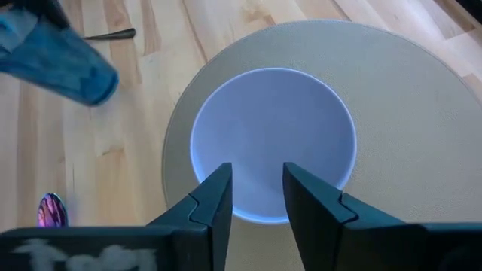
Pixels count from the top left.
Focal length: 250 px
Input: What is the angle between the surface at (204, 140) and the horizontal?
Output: 68°
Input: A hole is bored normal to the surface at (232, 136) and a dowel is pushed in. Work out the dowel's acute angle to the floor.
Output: 31°
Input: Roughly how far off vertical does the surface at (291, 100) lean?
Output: 27°
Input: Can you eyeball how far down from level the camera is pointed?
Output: 67°
